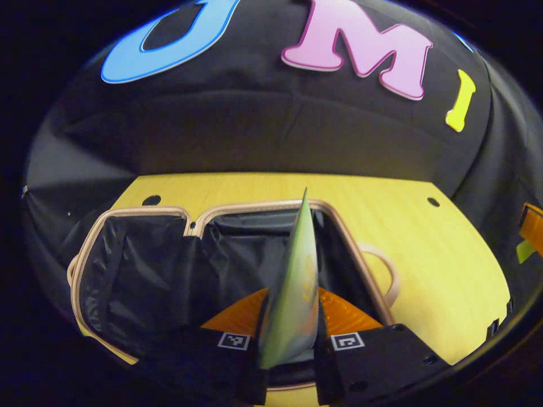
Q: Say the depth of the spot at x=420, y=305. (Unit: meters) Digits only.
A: 0.184
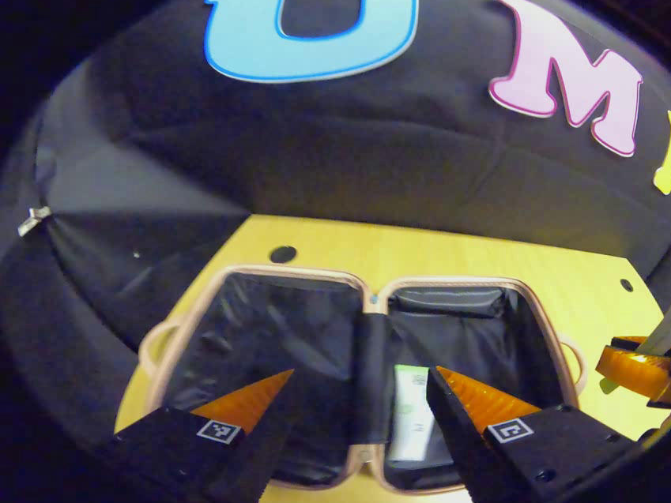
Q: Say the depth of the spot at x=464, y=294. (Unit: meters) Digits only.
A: 0.320
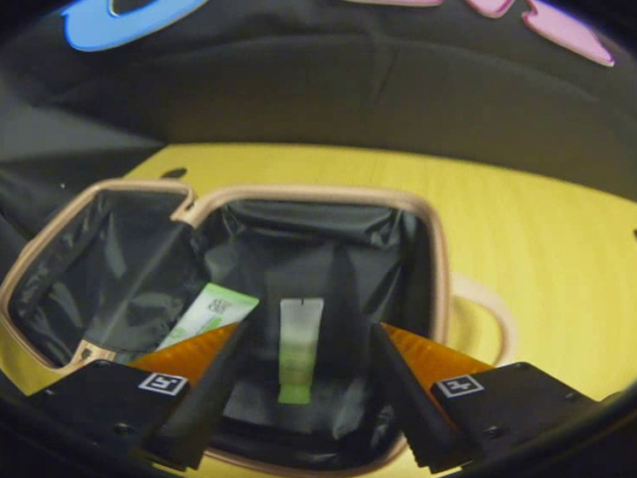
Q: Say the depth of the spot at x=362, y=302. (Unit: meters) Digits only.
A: 0.211
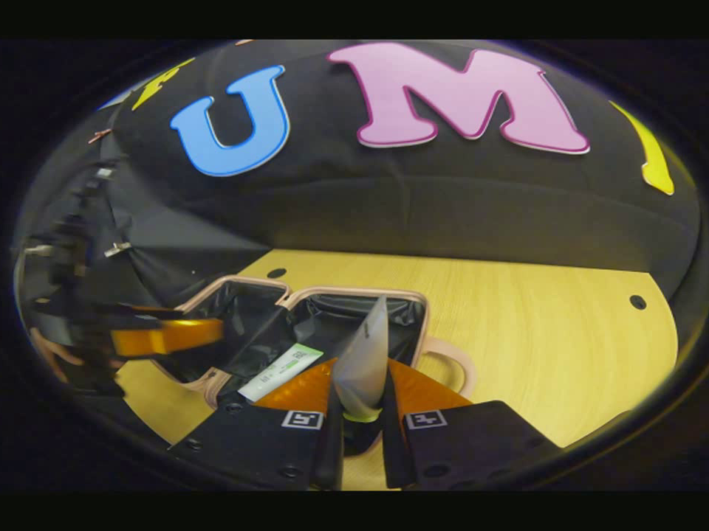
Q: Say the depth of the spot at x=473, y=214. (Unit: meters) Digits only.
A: 0.358
